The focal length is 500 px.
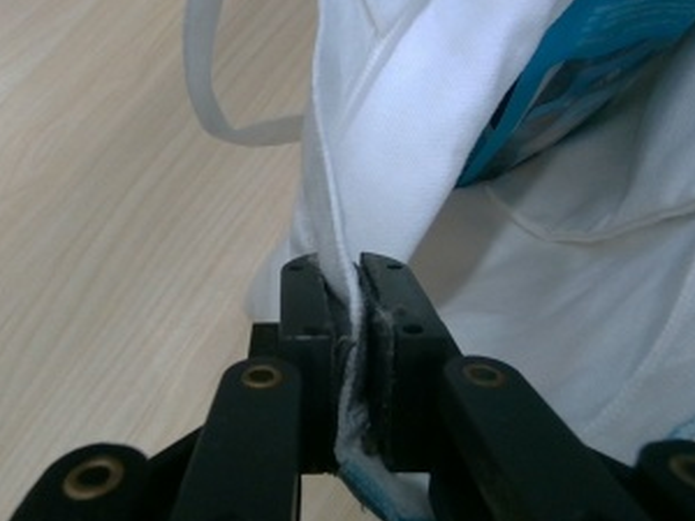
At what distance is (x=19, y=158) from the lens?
302 mm

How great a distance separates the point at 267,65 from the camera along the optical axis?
13.01 inches

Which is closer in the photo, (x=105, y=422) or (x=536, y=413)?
(x=536, y=413)

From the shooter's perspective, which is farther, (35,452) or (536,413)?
(35,452)

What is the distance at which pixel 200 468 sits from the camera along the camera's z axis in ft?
0.177

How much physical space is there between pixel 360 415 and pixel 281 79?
0.286 metres

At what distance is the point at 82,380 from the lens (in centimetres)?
27.5

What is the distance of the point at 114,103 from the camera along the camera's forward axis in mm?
316

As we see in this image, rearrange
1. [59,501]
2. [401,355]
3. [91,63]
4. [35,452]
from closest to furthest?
[59,501] → [401,355] → [35,452] → [91,63]

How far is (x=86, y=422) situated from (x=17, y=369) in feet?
0.173

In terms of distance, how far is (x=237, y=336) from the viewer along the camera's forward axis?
11.33 inches

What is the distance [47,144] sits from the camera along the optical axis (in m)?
0.306

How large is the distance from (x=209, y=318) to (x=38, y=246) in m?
0.116

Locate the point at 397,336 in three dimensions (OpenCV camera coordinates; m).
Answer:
(0.008, 0.012, 0.079)

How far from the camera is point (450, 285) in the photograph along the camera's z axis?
29.2cm

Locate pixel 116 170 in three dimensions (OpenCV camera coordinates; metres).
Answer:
(-0.146, -0.057, 0.306)

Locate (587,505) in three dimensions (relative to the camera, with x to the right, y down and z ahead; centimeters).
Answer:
(2.3, 2.4, 5.1)

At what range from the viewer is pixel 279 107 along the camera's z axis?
324 mm

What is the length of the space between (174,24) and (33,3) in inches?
4.00

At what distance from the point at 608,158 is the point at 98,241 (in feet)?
0.947

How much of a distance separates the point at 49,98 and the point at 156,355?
0.186m

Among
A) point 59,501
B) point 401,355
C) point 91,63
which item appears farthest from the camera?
point 91,63
